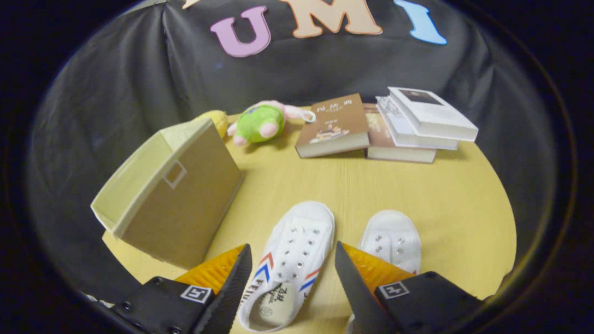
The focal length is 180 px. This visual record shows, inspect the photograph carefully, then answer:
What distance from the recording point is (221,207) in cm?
32.6

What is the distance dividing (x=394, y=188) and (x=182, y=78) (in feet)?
3.82

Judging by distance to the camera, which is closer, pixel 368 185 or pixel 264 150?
pixel 368 185

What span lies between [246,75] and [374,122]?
669 mm

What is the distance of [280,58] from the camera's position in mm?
661

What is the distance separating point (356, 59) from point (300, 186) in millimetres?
636

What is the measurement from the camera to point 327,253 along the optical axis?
20.1 cm

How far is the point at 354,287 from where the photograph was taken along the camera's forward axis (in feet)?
0.27

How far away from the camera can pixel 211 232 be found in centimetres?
29.0

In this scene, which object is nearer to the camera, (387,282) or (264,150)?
(387,282)

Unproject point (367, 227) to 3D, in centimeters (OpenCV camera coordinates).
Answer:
(9.8, 9.5, 22.1)

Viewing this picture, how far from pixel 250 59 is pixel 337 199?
2.648 ft

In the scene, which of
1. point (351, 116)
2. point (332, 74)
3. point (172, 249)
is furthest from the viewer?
point (332, 74)

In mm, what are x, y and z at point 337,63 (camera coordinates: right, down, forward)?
(167, -497, 618)

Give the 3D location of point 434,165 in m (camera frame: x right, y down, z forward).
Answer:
(0.306, -0.010, 0.316)

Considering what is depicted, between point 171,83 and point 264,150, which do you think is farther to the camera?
point 171,83

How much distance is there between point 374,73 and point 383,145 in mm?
476

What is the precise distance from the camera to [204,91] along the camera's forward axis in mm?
843

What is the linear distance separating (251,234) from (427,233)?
29.7cm

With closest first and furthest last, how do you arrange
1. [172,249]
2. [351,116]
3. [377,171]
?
[172,249]
[377,171]
[351,116]

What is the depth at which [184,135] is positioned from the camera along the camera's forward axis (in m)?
0.33

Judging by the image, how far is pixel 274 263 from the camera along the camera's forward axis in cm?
18.8
